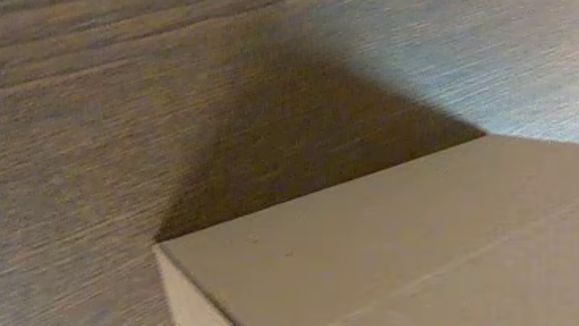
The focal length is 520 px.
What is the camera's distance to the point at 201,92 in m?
0.201

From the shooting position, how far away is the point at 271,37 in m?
0.211

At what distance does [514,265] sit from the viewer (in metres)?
0.145

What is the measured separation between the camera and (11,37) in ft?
0.555

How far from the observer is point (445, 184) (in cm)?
21.6

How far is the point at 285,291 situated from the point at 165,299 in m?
0.080

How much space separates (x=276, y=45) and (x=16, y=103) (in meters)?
0.097

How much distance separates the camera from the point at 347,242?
172 mm

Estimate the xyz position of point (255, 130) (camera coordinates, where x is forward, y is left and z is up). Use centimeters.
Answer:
(21.5, 1.4, 1.3)

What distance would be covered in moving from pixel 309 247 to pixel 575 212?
9.3 cm

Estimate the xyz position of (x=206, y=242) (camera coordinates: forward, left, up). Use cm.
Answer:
(19.4, 3.1, -3.0)

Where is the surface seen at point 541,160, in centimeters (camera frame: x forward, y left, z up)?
(22.9, -11.5, 0.1)

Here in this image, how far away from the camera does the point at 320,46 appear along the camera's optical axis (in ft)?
0.730

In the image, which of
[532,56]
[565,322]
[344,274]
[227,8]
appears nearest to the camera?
[565,322]

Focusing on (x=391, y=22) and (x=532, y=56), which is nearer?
(x=391, y=22)

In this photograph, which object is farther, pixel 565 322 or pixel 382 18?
pixel 382 18

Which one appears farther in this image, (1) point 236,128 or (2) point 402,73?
(2) point 402,73

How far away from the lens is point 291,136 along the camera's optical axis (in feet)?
0.730

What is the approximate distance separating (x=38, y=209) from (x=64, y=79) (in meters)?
0.045

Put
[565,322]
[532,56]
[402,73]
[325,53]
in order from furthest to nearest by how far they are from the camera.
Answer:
[532,56]
[402,73]
[325,53]
[565,322]

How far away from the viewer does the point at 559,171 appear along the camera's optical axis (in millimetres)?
212

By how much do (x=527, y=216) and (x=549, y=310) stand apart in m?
0.055
